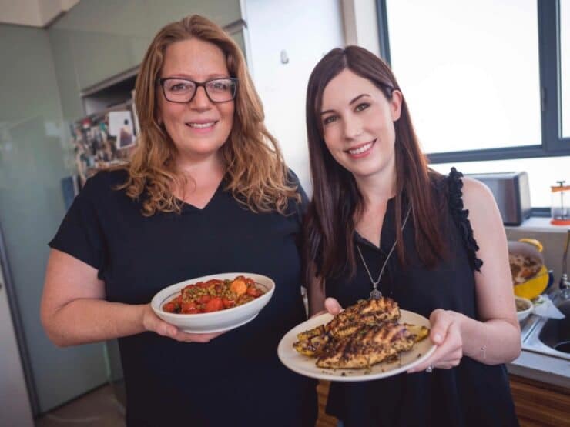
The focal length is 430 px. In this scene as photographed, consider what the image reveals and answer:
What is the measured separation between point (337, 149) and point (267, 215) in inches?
10.2

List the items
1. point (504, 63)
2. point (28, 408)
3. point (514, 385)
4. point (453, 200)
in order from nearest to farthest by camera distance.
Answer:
point (453, 200) < point (514, 385) < point (504, 63) < point (28, 408)

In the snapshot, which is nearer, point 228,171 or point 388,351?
point 388,351

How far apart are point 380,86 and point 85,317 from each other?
3.01 feet

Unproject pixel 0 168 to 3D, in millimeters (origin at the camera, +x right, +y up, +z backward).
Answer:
(-1824, 286, -2756)

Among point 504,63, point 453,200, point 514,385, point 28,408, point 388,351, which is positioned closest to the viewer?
point 388,351

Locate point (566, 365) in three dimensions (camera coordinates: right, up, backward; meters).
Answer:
(0.82, -0.44, -1.25)

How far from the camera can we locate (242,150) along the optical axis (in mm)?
1252

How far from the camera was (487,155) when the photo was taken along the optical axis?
2.30 m

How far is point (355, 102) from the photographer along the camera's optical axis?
106 cm

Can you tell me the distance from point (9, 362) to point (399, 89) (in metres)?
2.73

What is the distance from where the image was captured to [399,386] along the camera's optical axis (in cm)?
106

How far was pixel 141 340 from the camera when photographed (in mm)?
1116

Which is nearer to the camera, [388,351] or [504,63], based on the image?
[388,351]

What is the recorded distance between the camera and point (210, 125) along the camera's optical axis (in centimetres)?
112

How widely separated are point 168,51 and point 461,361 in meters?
1.07

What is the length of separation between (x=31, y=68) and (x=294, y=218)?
2541mm

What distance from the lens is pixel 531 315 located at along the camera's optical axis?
161 cm

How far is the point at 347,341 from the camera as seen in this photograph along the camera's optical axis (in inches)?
33.2

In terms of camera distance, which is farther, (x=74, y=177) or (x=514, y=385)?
(x=74, y=177)

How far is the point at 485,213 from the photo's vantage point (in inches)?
40.9

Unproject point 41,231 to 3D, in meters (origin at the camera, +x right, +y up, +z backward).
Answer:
(-1.64, -0.12, -2.90)

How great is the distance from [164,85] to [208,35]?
0.18m
